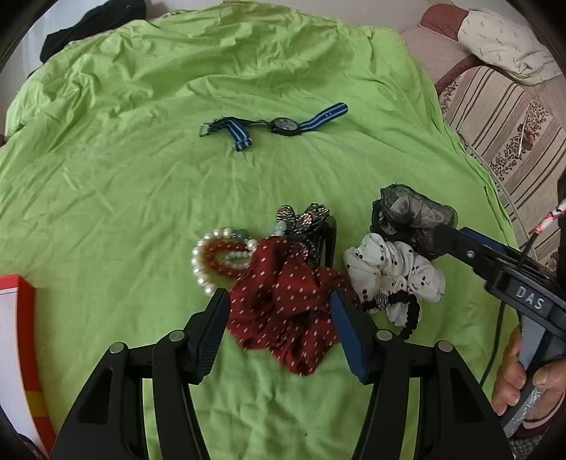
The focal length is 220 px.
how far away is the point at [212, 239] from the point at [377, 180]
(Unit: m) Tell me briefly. The distance separating the point at [377, 180] and the point at [212, 239] is roughly 0.217 m.
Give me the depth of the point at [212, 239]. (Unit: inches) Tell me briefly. From the lens, the point at [212, 239] is about 7.0 in away.
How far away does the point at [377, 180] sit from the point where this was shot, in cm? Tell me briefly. The camera sees the point at [377, 180] at a depth of 26.1 cm.
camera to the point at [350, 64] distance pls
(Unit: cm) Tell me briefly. Seen from the camera, the point at [350, 64] lies at a depth of 31.6 cm.
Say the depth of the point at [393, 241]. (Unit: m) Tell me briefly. Looking through the camera, the point at [393, 241] is about 0.183 m away.
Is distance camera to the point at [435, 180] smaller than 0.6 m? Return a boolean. true
